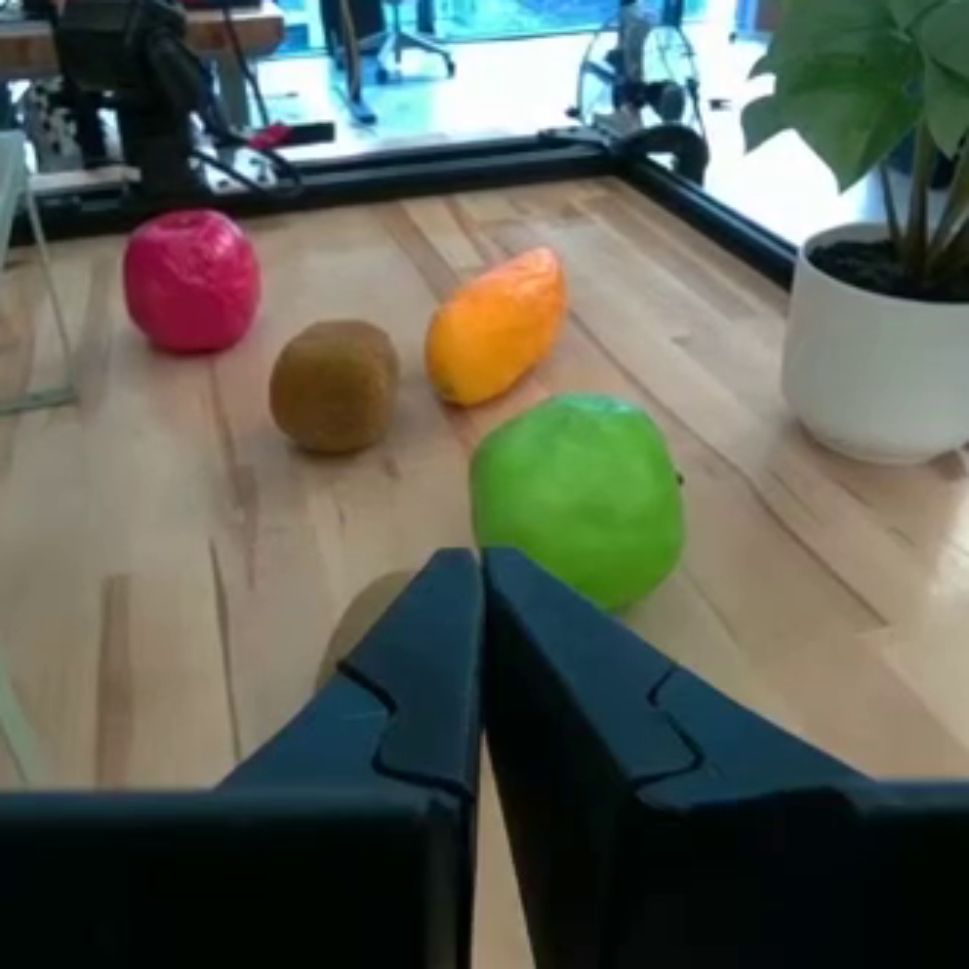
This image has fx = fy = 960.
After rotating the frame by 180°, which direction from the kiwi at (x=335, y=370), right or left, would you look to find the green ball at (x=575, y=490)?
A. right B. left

B

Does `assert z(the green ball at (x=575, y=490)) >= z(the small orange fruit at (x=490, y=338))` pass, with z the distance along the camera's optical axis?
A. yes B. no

B

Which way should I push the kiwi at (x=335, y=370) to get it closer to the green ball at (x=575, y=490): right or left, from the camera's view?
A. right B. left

A

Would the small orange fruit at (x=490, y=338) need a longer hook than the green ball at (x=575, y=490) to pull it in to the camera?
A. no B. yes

B

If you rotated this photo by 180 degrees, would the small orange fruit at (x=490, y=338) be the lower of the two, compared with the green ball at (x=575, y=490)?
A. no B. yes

B

